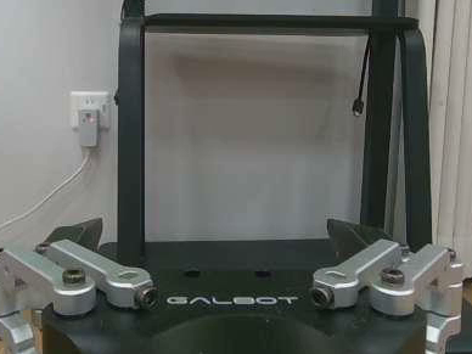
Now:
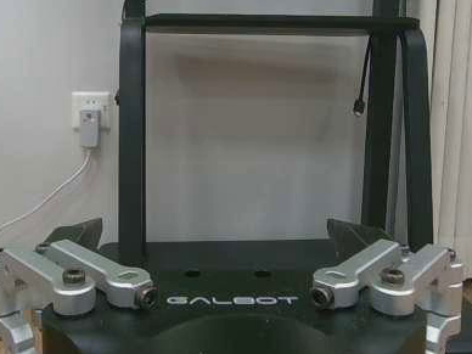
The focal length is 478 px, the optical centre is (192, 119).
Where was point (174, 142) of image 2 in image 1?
[173, 142]
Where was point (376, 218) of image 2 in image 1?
[375, 218]
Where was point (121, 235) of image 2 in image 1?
[120, 235]
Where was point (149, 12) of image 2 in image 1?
[148, 12]
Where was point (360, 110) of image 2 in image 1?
[359, 110]
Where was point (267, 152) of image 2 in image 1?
[266, 152]
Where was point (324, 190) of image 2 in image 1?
[323, 190]
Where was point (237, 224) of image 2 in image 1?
[236, 224]
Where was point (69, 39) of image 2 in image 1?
[69, 39]
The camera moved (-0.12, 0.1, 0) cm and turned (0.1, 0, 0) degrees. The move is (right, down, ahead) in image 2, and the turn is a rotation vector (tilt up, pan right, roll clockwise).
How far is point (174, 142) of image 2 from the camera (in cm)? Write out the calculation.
In image 1: (173, 142)
Lens distortion: small
With the camera's turn undone = (173, 142) rotated by (-0.1, 0, 0) degrees = (173, 143)
Disparity in x = 173 - 174 = -1 px, too small to triangulate
Estimated depth ≈ 109.4 cm
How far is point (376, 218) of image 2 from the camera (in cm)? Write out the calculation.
In image 1: (375, 218)
Lens distortion: small
With the camera's turn undone = (375, 218) rotated by (-0.1, 0, 0) degrees = (375, 219)
Disparity in x = 375 - 376 = -1 px, too small to triangulate
Estimated depth ≈ 101.7 cm
